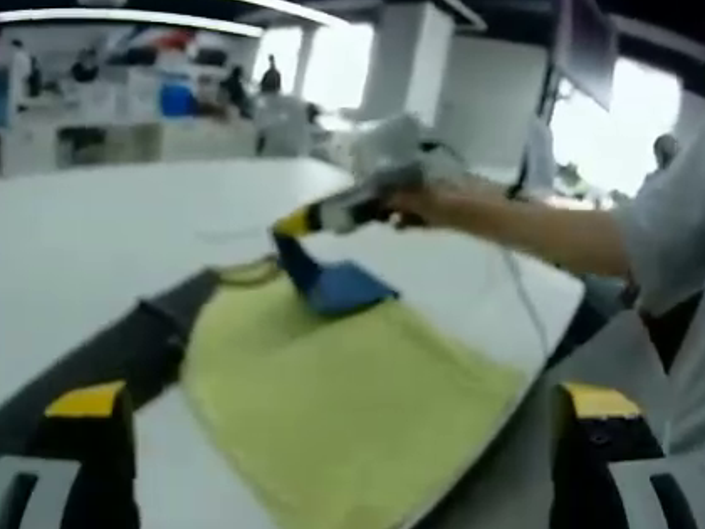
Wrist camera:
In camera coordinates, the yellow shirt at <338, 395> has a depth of 36.6 centimetres.
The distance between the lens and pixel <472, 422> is 35.9 centimetres.
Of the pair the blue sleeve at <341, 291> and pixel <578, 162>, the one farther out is pixel <578, 162>.
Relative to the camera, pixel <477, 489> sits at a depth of 28.3 centimetres.
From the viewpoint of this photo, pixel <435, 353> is 46.3 centimetres away.
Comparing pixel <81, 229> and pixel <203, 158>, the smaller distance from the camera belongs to pixel <81, 229>.
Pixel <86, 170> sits 82.6 centimetres from the camera.
